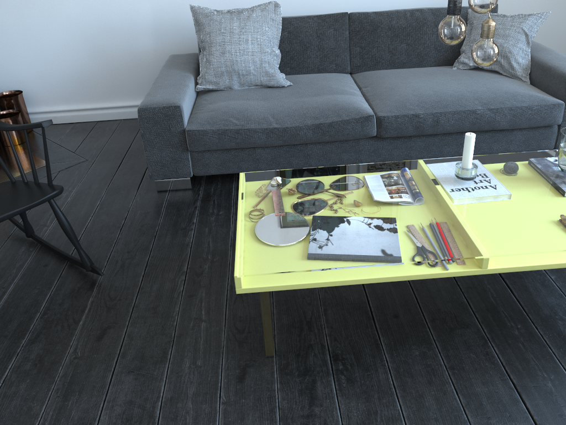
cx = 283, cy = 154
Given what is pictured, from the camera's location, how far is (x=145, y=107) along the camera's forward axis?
236cm

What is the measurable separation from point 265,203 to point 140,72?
8.90 metres

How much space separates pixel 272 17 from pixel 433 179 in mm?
9810

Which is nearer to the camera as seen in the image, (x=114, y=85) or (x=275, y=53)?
(x=275, y=53)

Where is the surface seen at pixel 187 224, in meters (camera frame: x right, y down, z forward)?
(-0.45, 0.33, 2.28)

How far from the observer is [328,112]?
8.11 feet

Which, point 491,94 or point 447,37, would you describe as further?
point 491,94

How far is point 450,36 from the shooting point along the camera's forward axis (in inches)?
51.2

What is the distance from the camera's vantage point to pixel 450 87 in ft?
8.62

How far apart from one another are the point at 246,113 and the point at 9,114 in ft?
6.07

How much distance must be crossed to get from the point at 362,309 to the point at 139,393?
786 mm

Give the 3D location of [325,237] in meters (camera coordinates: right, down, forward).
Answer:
(1.02, 1.96, 11.55)

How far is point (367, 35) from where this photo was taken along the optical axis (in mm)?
3017

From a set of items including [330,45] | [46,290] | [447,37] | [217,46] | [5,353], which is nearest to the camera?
[447,37]

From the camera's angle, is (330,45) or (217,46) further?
(330,45)

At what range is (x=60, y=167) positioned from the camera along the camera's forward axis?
291 centimetres

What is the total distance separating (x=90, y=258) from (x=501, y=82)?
227 centimetres

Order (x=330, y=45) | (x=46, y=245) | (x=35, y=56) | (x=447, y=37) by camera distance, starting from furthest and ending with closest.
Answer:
(x=35, y=56) > (x=330, y=45) > (x=46, y=245) > (x=447, y=37)

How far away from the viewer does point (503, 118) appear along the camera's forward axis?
8.01 feet

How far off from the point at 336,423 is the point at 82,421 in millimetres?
728

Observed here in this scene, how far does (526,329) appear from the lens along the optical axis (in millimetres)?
1617

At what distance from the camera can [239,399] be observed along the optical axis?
1.44 m

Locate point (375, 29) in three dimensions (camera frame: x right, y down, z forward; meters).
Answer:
(0.57, -0.77, 3.01)
